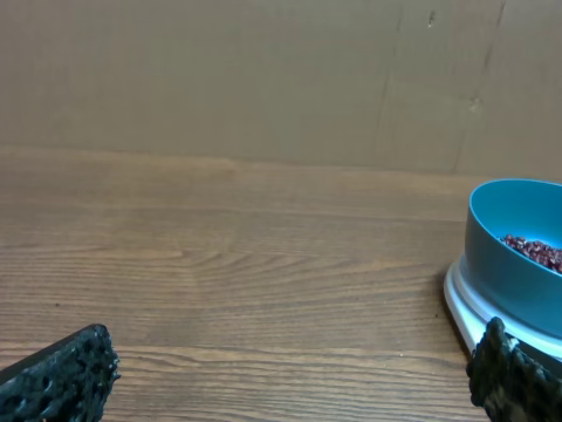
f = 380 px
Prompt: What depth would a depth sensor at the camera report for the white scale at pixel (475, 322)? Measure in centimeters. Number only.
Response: 30.0

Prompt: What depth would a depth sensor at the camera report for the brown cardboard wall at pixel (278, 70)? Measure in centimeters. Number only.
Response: 55.7

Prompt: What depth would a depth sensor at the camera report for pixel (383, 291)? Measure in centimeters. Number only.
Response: 36.2

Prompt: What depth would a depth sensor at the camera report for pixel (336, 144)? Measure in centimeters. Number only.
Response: 61.0

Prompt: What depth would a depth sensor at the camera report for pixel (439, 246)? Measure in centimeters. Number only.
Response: 43.5

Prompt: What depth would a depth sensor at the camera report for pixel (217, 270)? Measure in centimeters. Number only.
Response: 37.6

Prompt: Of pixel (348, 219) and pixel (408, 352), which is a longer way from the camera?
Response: pixel (348, 219)

